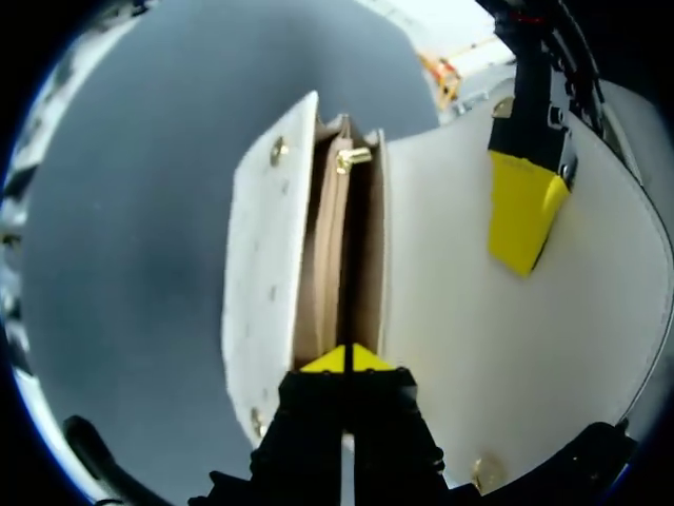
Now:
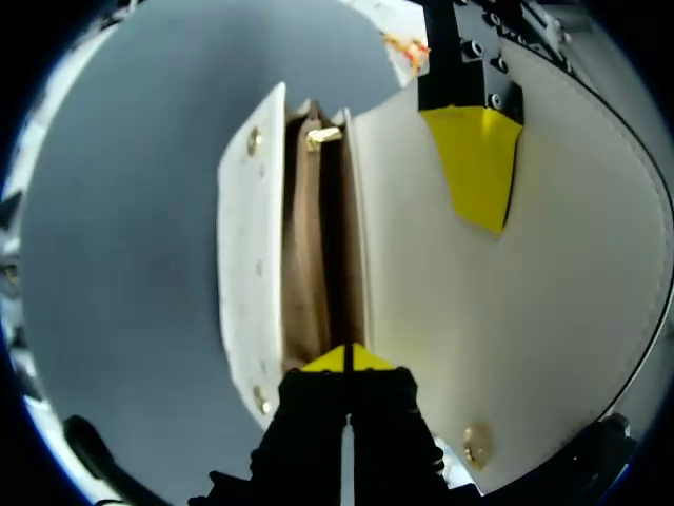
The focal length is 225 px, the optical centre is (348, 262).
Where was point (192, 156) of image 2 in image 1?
[210, 156]
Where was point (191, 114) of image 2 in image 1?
[213, 110]
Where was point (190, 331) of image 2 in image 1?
[189, 342]
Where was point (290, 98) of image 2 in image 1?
[321, 110]
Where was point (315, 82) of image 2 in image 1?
[346, 92]
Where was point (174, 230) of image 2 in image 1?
[183, 234]
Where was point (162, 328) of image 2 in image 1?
[161, 335]
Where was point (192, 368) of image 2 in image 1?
[188, 379]
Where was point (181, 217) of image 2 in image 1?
[192, 221]
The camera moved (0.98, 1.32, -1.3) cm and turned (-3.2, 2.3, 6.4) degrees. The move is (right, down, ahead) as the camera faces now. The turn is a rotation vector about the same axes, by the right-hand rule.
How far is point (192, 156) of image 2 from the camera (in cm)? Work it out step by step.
In image 1: (210, 156)
Lens distortion: too large to triangulate
Estimated depth: about 17.0 cm
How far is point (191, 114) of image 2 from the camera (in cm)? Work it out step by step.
In image 1: (213, 110)
Lens distortion: too large to triangulate
Estimated depth: about 16.3 cm
